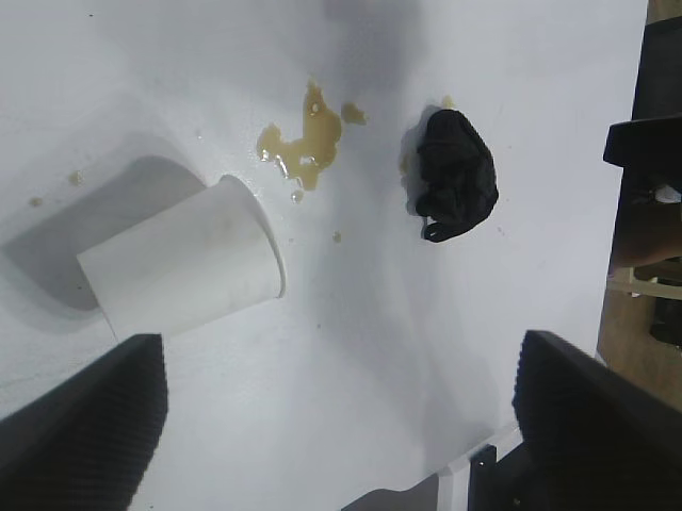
The distance between the lens and the black rag @ (457, 176) is 39.7 cm.
The distance between the lens and the yellow-brown stain @ (304, 139) is 33.8 cm.
The distance between the lens and pixel (523, 413) is 11.5 cm.
